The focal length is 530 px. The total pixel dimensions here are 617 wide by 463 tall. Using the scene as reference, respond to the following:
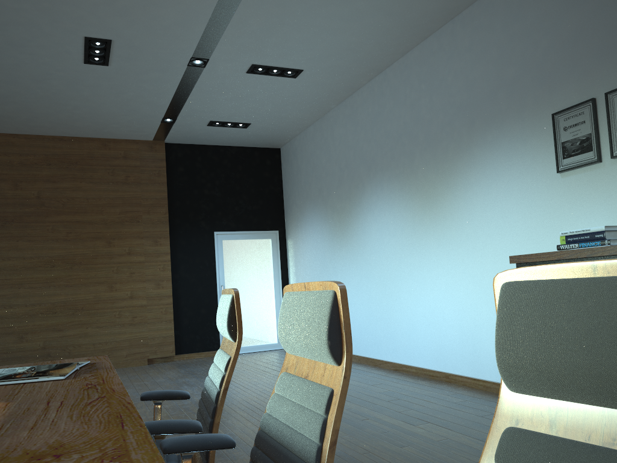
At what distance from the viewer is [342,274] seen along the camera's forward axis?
7855 millimetres

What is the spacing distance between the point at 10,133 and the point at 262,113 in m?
3.87

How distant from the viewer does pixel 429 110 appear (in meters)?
5.81

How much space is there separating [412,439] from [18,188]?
714 centimetres

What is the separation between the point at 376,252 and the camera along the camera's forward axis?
22.8 ft

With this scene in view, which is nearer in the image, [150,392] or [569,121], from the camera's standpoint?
[150,392]

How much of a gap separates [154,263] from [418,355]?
4766 millimetres

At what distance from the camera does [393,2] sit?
501cm

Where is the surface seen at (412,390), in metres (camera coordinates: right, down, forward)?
(1.04, 1.35, 5.34)

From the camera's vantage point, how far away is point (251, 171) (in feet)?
31.9

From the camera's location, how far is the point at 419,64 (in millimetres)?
5945

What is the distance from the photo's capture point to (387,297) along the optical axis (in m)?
6.73

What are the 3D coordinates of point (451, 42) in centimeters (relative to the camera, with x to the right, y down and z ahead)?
(146, -218, 544)

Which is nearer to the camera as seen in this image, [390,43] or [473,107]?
[473,107]

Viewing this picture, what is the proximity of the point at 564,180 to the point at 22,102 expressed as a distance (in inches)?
255

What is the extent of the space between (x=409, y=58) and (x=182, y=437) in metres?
5.54

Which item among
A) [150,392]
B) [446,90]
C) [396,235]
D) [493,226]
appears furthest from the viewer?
[396,235]

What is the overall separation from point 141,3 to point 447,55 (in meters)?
3.02

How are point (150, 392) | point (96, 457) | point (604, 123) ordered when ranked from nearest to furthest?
point (96, 457) → point (150, 392) → point (604, 123)

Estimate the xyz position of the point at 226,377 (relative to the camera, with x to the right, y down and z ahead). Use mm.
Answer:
(-304, 452, 1986)

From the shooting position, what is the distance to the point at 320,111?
8038 millimetres

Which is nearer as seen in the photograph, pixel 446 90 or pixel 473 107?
pixel 473 107

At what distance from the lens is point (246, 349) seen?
9435mm
